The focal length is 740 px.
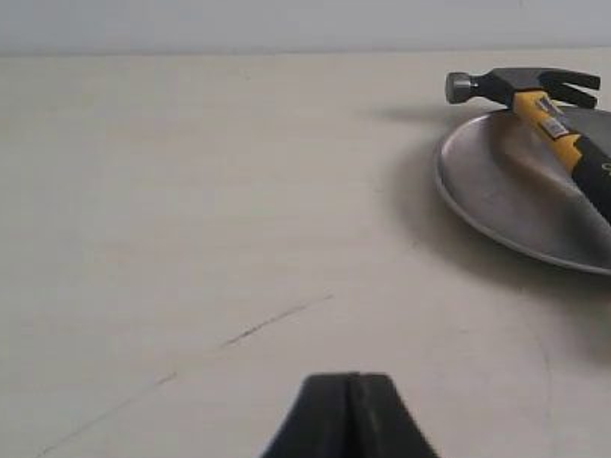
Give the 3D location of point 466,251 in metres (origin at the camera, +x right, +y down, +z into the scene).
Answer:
(0.095, 0.013, 0.436)

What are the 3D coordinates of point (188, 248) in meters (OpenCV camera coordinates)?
(-0.068, 0.011, 0.438)

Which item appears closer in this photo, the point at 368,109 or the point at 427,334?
the point at 427,334

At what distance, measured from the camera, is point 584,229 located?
44.4 cm

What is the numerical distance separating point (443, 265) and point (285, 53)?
32.3 cm

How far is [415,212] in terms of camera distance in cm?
46.8

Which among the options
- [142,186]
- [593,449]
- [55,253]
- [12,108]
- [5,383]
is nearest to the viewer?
[593,449]

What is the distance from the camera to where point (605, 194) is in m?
0.42

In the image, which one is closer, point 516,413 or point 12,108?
point 516,413

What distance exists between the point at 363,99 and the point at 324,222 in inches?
7.07

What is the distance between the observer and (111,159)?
0.52 meters

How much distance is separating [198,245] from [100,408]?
12.5 centimetres

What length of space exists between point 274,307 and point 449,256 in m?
0.11

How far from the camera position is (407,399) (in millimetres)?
343

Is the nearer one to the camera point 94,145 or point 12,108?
point 94,145

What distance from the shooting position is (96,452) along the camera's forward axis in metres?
0.32

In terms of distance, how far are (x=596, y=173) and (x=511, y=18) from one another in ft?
0.94

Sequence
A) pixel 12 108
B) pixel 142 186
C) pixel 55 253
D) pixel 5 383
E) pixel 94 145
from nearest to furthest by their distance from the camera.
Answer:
pixel 5 383 < pixel 55 253 < pixel 142 186 < pixel 94 145 < pixel 12 108

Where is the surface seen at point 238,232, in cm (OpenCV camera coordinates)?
(-4.1, 0.2, 45.2)

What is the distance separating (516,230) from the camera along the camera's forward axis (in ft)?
1.44

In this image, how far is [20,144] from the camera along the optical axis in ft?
1.76

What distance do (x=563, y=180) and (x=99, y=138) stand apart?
12.82 inches

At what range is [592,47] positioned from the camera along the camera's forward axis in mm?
694
